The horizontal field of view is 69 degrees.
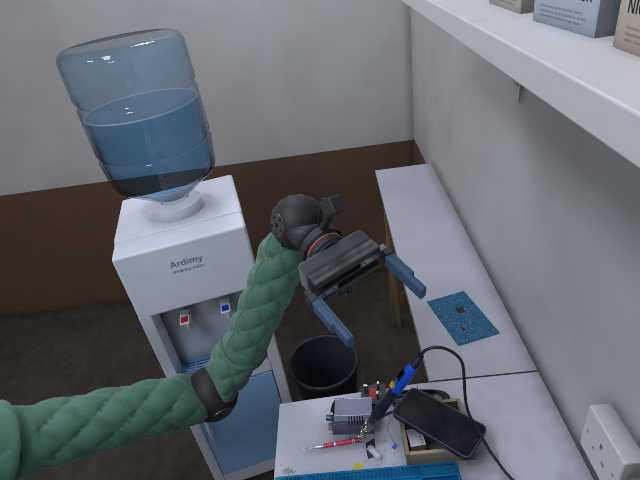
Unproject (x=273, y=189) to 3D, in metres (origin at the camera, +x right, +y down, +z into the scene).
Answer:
(-0.216, -0.235, 2.158)

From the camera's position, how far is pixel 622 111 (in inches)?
7.84

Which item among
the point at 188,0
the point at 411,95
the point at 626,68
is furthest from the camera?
the point at 411,95

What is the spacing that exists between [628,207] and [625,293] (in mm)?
108

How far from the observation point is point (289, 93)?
192.4 cm

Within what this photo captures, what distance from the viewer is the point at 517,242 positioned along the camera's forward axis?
3.010ft

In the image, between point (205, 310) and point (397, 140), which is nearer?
point (205, 310)

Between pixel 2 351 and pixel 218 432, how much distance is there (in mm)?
1565

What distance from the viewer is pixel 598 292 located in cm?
63.1

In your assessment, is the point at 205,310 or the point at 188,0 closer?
the point at 205,310

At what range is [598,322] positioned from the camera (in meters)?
0.64

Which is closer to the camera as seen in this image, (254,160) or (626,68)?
(626,68)

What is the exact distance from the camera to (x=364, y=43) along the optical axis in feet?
5.97

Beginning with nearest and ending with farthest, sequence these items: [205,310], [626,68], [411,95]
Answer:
[626,68] → [205,310] → [411,95]

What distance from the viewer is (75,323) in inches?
95.31

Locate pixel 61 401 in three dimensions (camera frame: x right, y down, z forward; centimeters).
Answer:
(-42.9, 26.8, 77.0)

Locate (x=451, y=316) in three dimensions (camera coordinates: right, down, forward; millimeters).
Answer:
(291, 169, 1028)

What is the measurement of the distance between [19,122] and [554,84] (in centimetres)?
226.7

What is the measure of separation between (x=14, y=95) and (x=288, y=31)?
3.829 ft

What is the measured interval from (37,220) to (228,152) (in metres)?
1.02

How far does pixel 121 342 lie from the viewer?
2246 millimetres

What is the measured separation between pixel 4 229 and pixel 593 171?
252.0 cm

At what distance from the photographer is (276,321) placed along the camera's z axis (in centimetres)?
83.7
